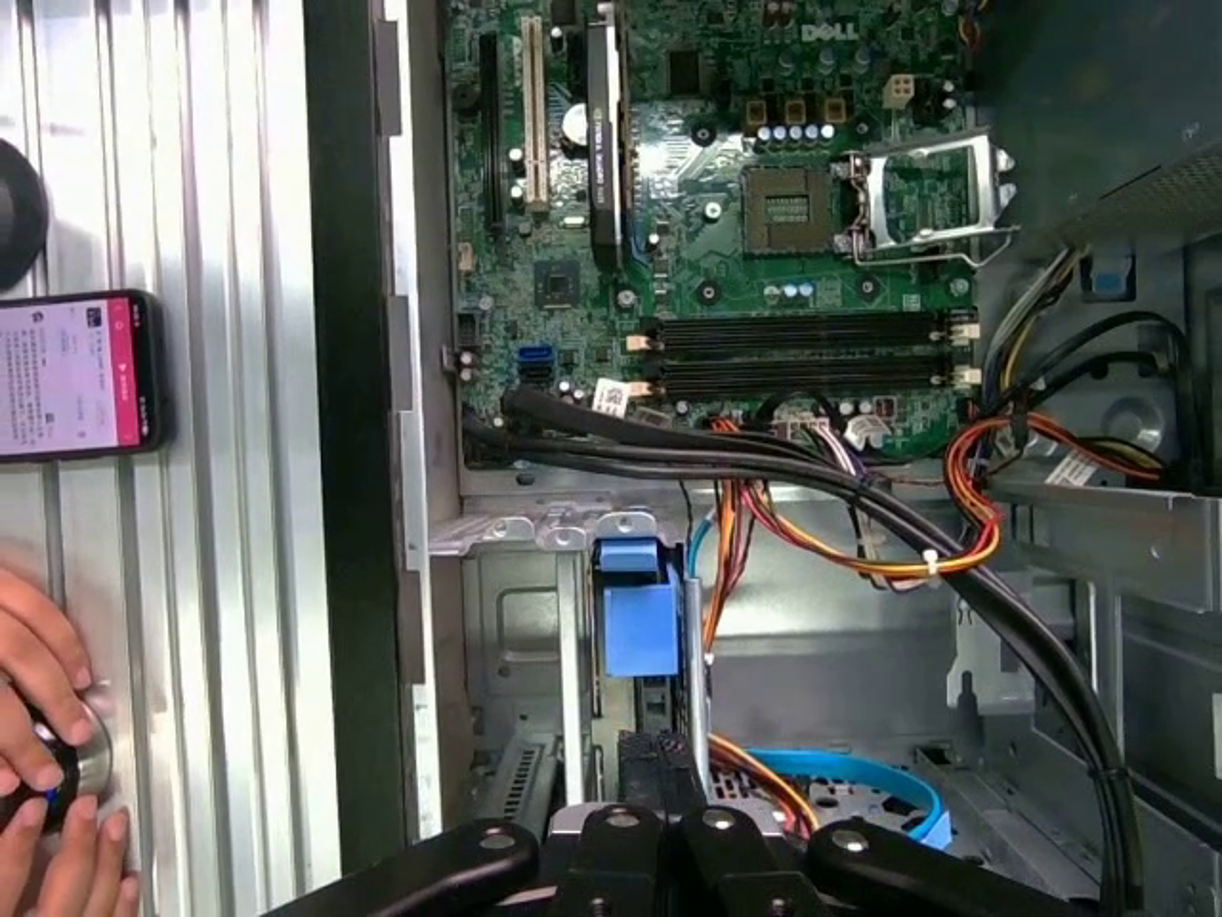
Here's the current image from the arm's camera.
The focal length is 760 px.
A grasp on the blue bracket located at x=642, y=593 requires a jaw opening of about 22 mm.
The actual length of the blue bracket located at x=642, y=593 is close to 40 mm.
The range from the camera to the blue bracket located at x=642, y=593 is 218 mm.
